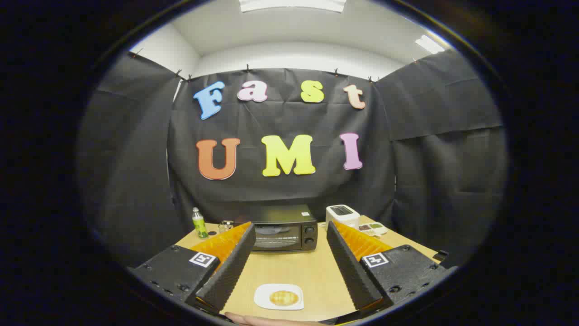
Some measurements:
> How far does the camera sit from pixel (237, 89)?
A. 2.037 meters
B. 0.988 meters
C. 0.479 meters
B
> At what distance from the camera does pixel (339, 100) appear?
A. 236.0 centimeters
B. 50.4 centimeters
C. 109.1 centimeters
C
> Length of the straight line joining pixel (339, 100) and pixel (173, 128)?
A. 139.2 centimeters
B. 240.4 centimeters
A
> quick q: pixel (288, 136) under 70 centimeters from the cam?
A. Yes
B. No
B
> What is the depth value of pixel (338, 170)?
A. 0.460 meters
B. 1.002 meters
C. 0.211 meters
B
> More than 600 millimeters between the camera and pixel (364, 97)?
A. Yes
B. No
A
